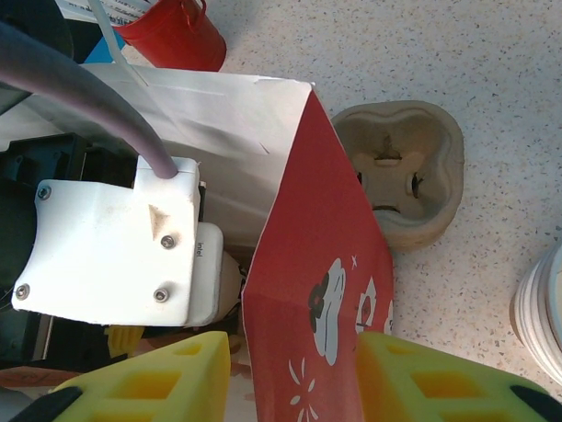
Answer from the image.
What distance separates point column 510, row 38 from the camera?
34.3 centimeters.
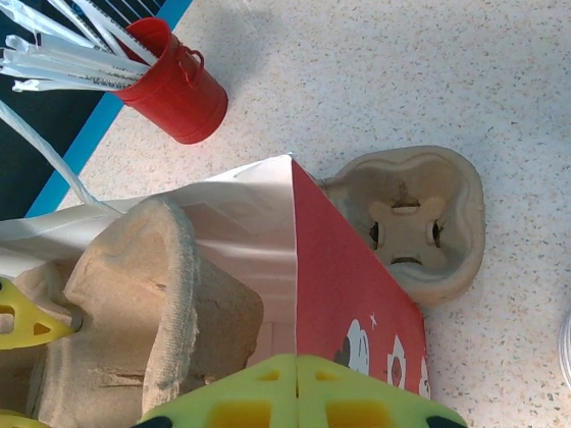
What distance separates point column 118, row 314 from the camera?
15.7 centimeters.
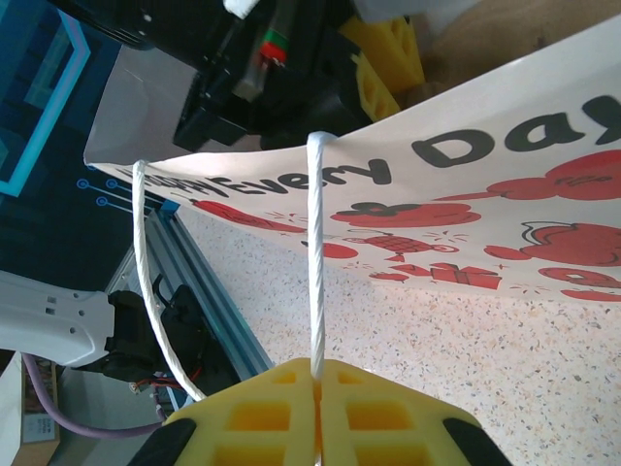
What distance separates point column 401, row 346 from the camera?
32.9 centimeters.
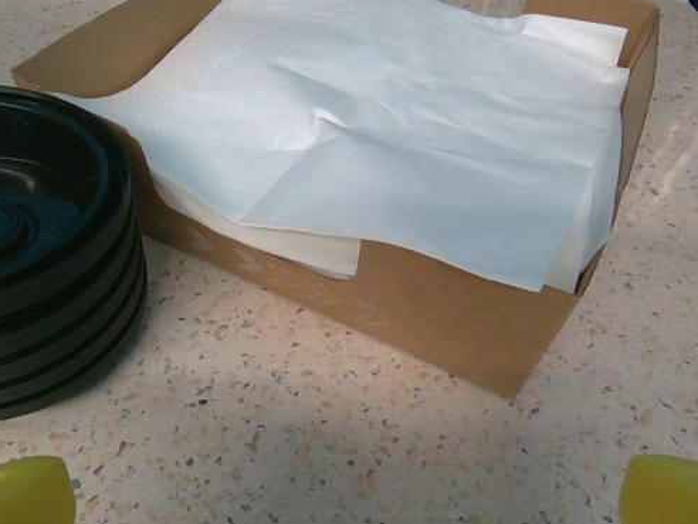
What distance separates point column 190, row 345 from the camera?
19.4 centimeters.
